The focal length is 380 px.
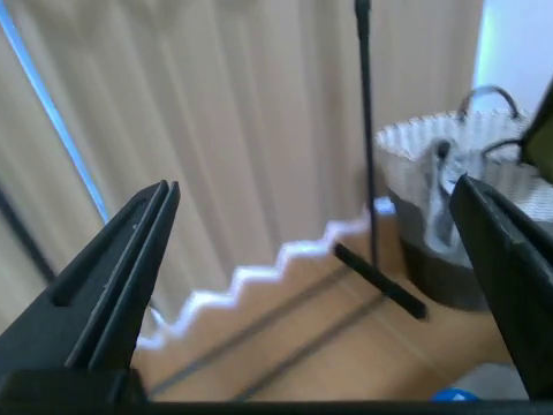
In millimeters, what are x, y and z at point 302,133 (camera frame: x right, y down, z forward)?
(75, -218, 1099)

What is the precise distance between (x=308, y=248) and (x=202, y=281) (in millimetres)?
385

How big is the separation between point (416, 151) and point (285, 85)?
424 mm

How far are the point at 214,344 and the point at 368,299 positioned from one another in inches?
18.41

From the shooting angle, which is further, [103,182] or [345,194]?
[345,194]

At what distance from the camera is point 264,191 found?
1.128 metres

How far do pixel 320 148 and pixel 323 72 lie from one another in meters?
0.227

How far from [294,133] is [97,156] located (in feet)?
1.719

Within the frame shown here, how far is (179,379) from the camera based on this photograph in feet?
3.240

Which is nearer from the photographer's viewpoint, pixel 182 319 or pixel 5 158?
pixel 5 158

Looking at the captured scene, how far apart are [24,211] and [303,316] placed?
75.9cm

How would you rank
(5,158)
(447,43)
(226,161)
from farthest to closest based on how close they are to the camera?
(447,43)
(226,161)
(5,158)

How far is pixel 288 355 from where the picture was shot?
3.293 feet

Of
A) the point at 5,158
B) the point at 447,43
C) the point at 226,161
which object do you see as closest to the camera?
the point at 5,158

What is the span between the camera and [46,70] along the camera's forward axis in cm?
71.7

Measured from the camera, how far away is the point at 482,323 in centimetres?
99.3

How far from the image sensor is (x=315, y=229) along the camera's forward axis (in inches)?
51.82

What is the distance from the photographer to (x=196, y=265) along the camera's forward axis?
1.118 m

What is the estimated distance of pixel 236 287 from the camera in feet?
4.015

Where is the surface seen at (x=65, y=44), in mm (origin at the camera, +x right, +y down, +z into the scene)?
(-408, -315, 727)

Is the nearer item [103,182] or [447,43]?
[103,182]

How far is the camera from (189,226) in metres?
1.036

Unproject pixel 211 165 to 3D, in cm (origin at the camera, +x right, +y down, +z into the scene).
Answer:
(-17.6, -11.3, 101.4)
